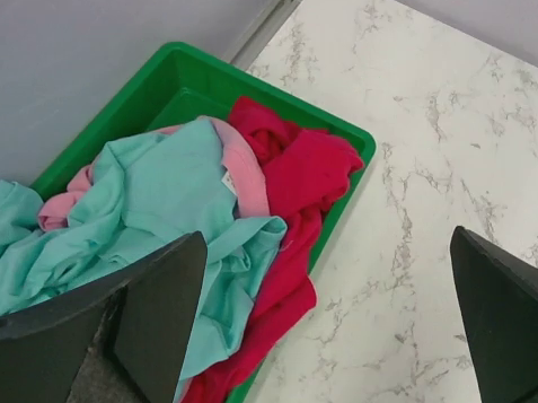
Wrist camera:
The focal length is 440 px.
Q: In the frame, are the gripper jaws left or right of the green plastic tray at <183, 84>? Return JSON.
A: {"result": "right"}
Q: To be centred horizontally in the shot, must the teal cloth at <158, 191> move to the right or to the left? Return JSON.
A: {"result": "right"}
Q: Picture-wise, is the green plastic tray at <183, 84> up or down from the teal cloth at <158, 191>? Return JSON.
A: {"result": "up"}
